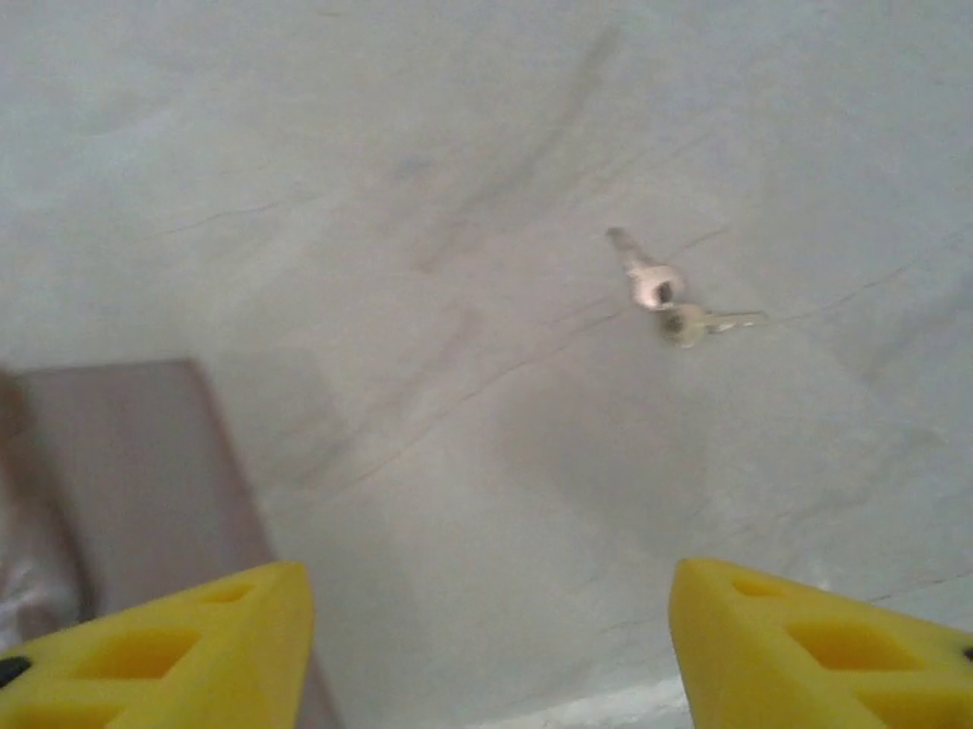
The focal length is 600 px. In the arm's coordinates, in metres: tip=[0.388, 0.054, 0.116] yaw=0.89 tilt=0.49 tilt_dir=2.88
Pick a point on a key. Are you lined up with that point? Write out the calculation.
Key: at (687, 322)
Spot straight below the gripper: (554, 470)
Error right in the image ≈ 0.042 m
Error up in the image ≈ 0.047 m
Image right, in the arm's axes = (cos(yaw), sin(yaw)) = (cos(0.89), sin(0.89)) = (0.629, 0.777)
Image up, in the arm's axes = (-sin(yaw), cos(yaw)) = (-0.777, 0.629)
Move = error right * image right + error up * image up = 0.042 * (0.629, 0.777) + 0.047 * (-0.777, 0.629) = (-0.010, 0.062) m
New position = tip + move = (0.388, 0.054) + (-0.010, 0.062) = (0.378, 0.116) m
Length of the move = sqrt((-0.010)^2 + 0.062^2) = 0.063 m
Lined up (within 0.02 m)? 0.063 >= 0.02, so no
